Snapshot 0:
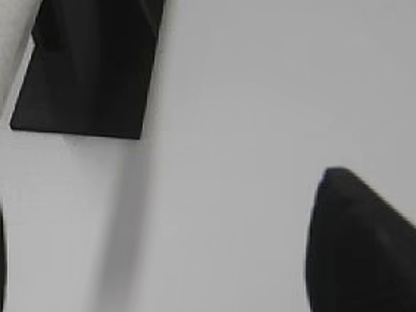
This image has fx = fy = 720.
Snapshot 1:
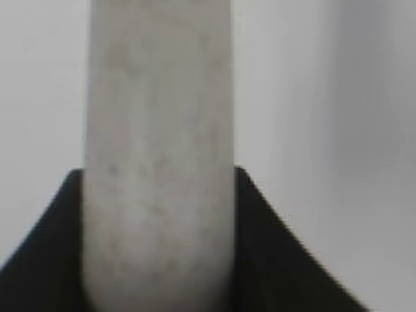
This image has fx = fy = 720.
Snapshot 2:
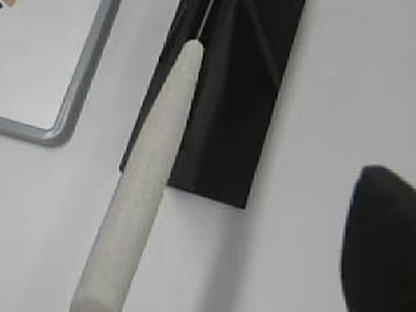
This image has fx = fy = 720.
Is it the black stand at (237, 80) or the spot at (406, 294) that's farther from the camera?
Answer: The black stand at (237, 80).
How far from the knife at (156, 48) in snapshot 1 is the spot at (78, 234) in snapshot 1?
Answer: 0.029 meters.
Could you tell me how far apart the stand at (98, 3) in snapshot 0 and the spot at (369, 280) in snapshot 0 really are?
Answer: 0.334 meters.
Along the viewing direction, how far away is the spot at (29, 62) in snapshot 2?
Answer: 0.445 meters.
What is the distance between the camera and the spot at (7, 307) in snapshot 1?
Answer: 0.081 meters.
